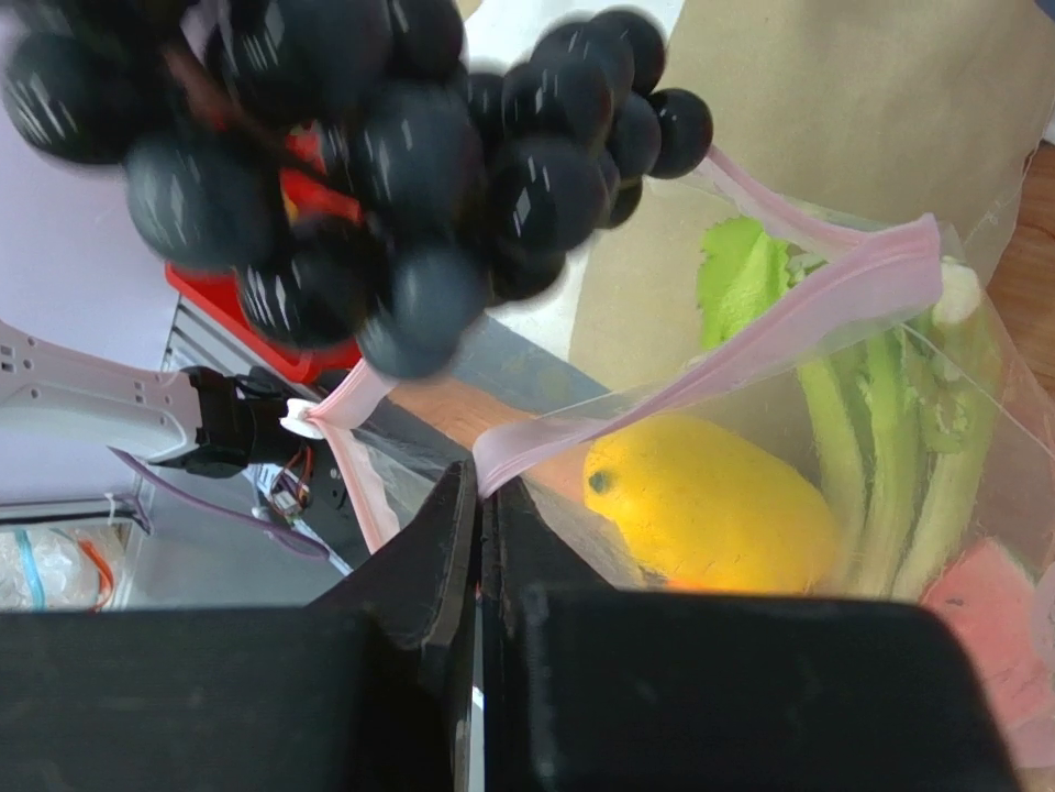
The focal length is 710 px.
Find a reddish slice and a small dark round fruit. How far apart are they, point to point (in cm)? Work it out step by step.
Reddish slice: at (977, 597), depth: about 27.9 cm
Small dark round fruit: at (547, 199), depth: about 10.8 cm
Difference in the image plane: about 21.8 cm
Depth difference = 27.9 - 10.8 = 17.1 cm
Distance = sqrt(difference in the image plane^2 + depth difference^2) = sqrt(21.8^2 + 17.1^2) = 27.7 cm
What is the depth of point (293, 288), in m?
0.098
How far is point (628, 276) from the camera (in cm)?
30.9
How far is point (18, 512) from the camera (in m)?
0.843
